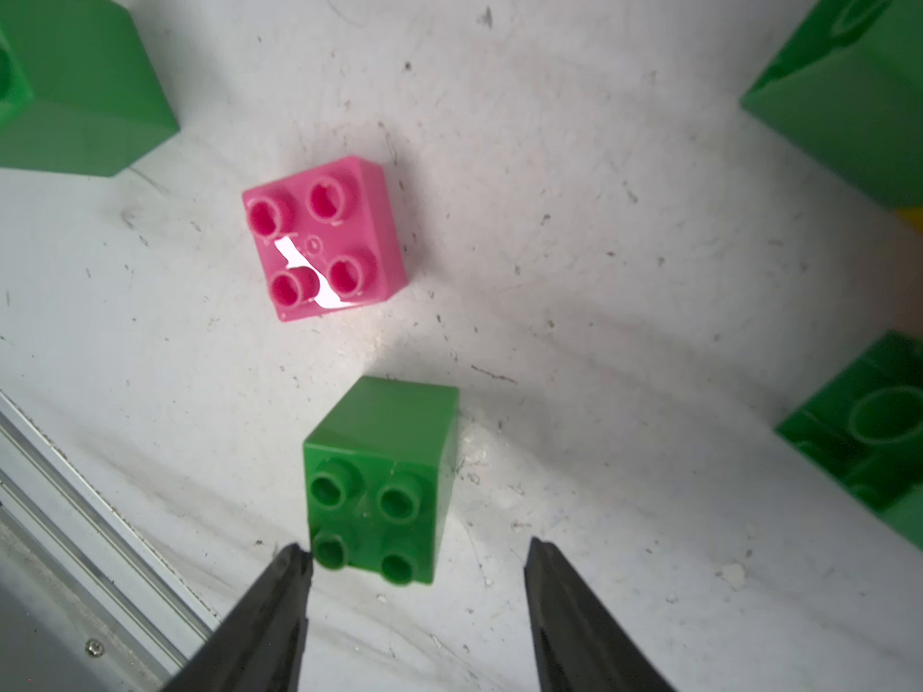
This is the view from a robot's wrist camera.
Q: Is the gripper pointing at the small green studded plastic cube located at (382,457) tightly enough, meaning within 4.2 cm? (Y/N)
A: Y
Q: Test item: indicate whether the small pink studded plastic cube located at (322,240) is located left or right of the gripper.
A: left
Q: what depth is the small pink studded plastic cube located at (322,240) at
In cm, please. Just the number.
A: 9.2
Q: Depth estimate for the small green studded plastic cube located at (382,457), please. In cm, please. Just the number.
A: 8.6
